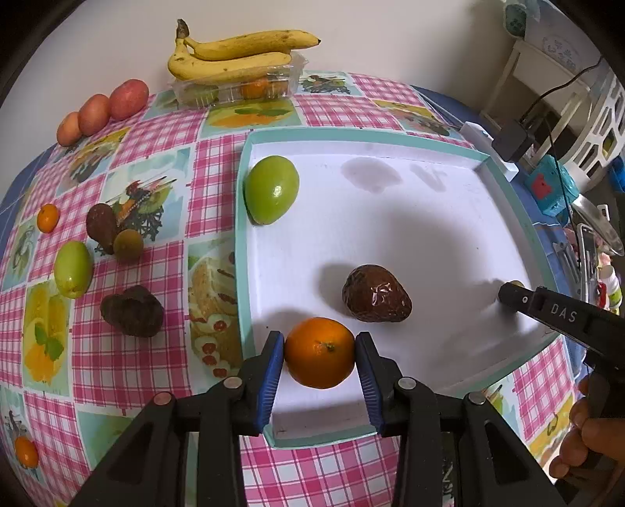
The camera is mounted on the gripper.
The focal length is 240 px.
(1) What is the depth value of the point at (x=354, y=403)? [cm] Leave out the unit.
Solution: 13.0
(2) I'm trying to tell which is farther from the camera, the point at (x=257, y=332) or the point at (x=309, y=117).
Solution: point at (x=309, y=117)
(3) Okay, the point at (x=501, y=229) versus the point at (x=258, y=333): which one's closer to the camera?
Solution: point at (x=258, y=333)
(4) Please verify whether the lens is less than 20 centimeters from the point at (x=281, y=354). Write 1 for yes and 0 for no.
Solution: 1
